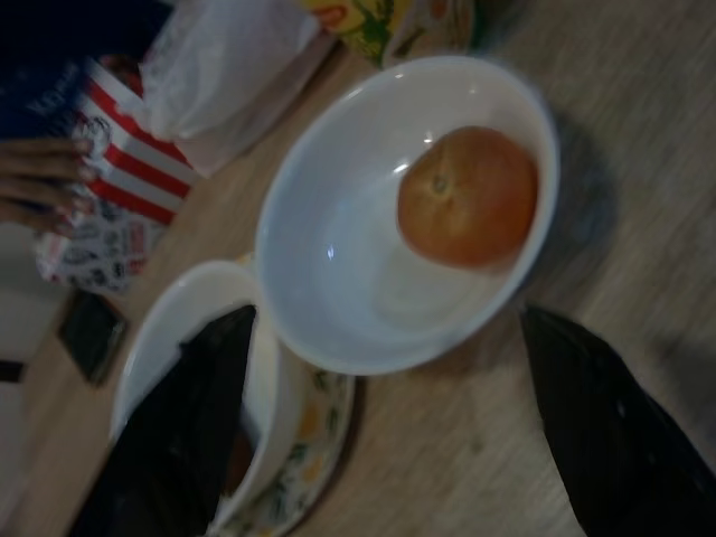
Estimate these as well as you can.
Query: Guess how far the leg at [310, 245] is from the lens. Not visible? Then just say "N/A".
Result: N/A
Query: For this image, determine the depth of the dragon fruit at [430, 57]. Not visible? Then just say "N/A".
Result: N/A
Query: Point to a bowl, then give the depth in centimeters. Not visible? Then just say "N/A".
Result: [323, 256], 25.7 cm
